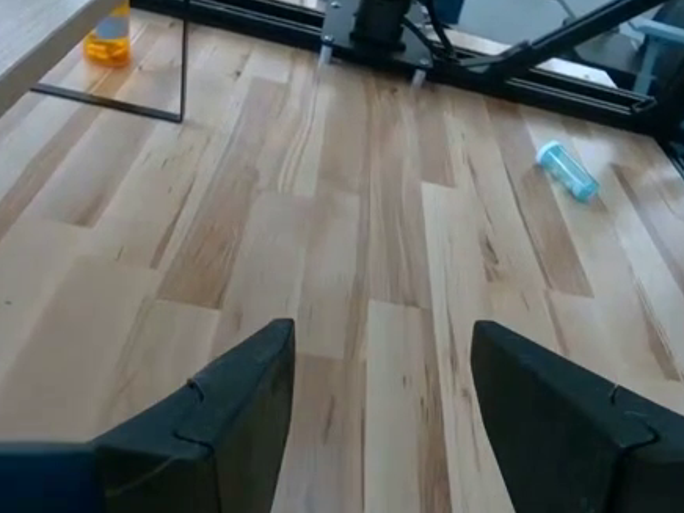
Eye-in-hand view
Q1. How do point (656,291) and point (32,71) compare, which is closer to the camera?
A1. point (32,71)

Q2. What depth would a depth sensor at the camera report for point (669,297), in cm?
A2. 40.2 cm

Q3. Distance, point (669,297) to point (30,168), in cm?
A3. 48.5 cm

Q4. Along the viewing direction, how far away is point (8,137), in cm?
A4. 36.0 cm

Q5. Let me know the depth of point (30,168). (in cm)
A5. 34.3 cm

